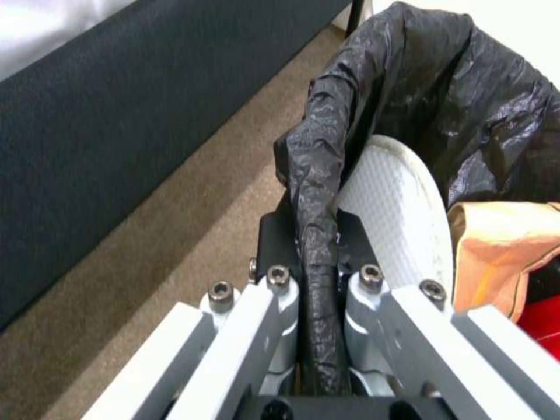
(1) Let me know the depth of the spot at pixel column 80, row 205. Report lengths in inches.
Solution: 10.2 in.
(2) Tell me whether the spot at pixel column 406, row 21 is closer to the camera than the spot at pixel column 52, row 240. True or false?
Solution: True.
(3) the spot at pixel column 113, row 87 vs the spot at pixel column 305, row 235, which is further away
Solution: The spot at pixel column 113, row 87.
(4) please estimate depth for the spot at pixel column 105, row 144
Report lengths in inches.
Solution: 10.0 in.
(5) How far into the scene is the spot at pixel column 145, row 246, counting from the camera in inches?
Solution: 19.6 in.
